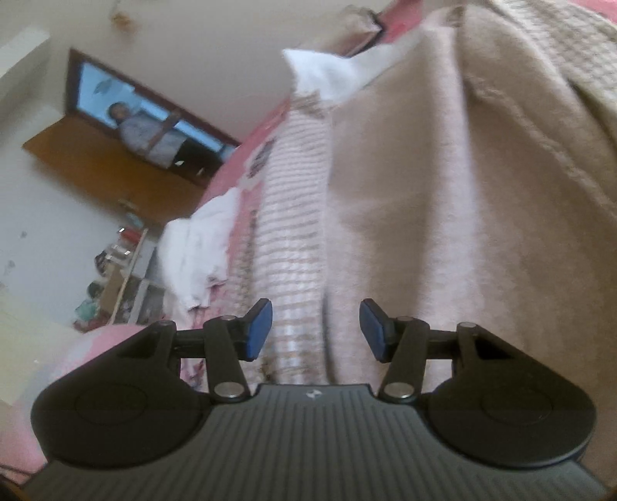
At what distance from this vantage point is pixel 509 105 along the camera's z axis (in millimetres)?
159

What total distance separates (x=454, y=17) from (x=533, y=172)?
20.1cm

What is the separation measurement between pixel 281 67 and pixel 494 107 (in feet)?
5.76

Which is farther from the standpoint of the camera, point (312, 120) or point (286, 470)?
point (312, 120)

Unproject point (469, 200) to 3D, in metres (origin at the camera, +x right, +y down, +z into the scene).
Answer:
(0.105, -0.030, 0.175)

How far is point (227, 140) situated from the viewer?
2234 mm

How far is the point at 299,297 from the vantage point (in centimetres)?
26.1

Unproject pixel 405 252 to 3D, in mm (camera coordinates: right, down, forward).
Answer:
(73, 7, 226)

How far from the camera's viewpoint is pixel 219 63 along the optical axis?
156.3cm

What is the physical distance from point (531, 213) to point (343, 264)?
17.1 centimetres

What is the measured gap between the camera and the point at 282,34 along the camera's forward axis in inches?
53.38

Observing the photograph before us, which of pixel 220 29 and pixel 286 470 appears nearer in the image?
pixel 286 470

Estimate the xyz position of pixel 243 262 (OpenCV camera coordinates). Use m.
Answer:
(-0.111, 0.028, 0.434)

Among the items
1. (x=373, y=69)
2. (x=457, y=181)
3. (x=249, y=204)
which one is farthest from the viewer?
(x=249, y=204)

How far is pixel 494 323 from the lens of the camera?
0.15 m

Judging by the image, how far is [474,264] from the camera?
0.561ft

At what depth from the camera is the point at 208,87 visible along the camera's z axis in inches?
69.07

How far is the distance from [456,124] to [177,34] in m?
1.99

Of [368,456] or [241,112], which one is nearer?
[368,456]

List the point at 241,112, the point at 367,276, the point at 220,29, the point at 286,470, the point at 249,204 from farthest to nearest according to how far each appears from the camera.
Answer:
the point at 241,112
the point at 220,29
the point at 249,204
the point at 367,276
the point at 286,470

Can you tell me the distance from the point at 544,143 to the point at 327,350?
235 mm

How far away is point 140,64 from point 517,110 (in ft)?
7.71

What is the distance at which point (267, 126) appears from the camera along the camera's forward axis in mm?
814
